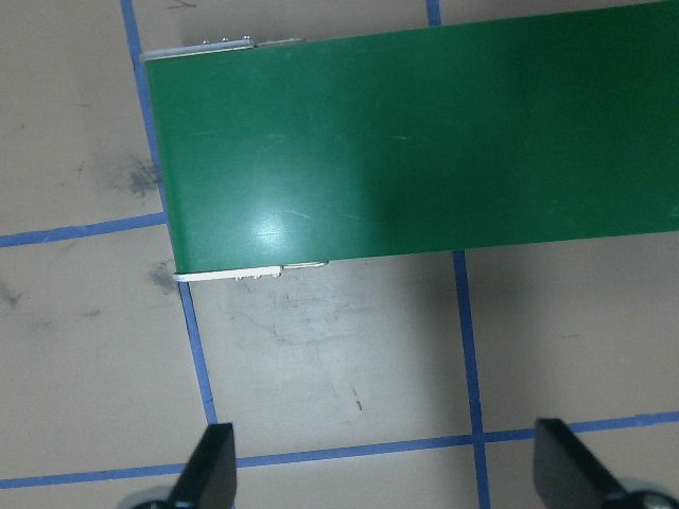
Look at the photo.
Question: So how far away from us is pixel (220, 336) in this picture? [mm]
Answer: I'd estimate 443mm.

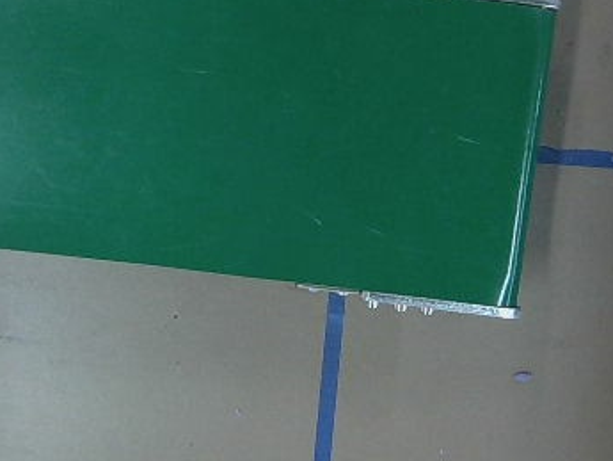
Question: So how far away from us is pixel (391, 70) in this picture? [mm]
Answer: I'd estimate 402mm.

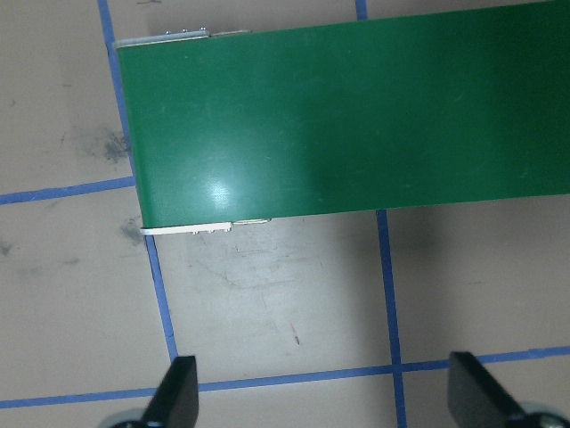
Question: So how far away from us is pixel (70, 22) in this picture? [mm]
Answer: I'd estimate 402mm.

